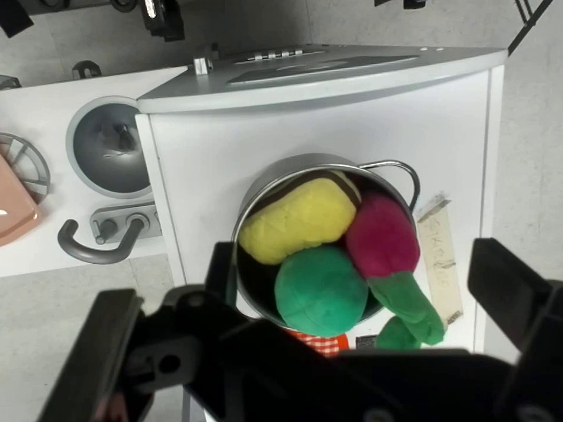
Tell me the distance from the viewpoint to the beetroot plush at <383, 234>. 0.257 metres from the camera.
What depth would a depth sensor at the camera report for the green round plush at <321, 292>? I'd estimate 0.262 metres.
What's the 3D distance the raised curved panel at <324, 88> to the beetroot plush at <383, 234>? Around 0.092 metres.
